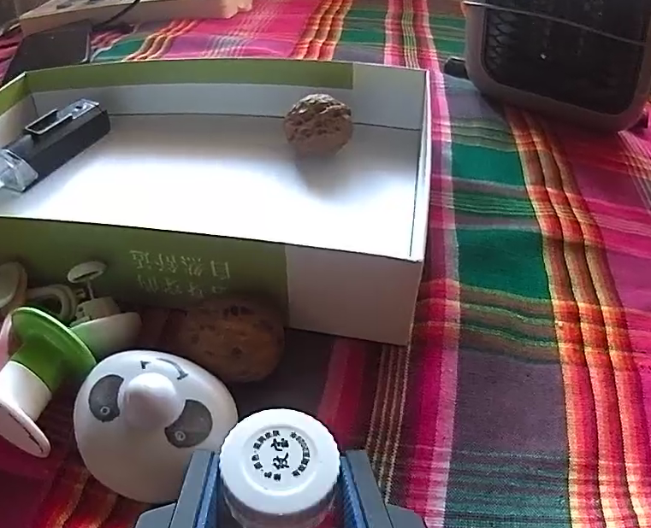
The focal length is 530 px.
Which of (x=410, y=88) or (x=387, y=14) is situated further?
(x=387, y=14)

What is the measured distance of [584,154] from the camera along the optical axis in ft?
0.869

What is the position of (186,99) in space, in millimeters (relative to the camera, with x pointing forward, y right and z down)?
(274, -74, -93)

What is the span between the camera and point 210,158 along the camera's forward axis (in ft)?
0.799

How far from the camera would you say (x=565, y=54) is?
0.259 meters

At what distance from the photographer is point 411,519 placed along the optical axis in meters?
0.090

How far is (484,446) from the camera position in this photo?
13.7 centimetres

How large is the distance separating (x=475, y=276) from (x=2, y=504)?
173mm

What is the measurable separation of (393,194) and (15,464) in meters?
0.176

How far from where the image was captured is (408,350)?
0.529 feet

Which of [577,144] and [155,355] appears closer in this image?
[155,355]

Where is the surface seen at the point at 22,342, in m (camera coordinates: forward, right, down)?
(0.137, -0.090, 0.021)

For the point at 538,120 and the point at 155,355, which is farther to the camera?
the point at 538,120

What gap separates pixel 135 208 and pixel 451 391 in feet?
0.488

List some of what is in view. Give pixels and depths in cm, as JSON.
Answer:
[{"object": "small white-capped bottle", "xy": [278, 471], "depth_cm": 10.6}, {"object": "panda toy", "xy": [154, 424], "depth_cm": 11.9}, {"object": "grey heater", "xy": [565, 14], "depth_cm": 24.7}]

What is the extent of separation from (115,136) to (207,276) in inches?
6.04

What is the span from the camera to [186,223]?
0.679 ft

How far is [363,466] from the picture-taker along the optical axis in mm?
108
